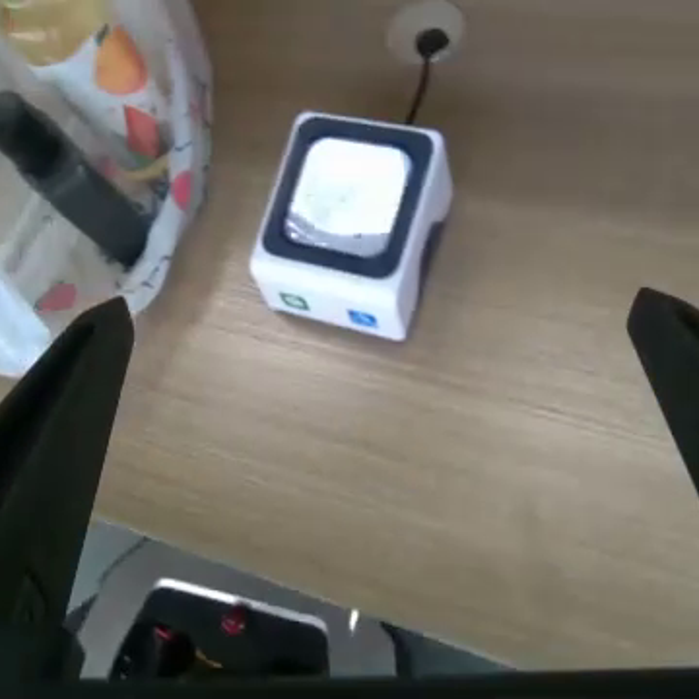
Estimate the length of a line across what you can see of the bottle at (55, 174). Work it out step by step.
True size: about 3.7 cm
Endpoints: (38, 192), (81, 149)
Apparent size = sqrt((81 - 38)^2 + (192 - 149)^2) = 61 px
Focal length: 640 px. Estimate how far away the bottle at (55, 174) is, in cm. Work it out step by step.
Depth = focal length * true size / apparent size = 640 * 3.7 / 61 = 38.8 cm
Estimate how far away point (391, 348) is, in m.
0.384
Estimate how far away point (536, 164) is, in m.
0.407
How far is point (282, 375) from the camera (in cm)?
39.1
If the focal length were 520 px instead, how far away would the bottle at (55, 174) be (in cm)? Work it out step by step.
Depth = focal length * true size / apparent size = 520 * 3.7 / 61 = 31.5 cm
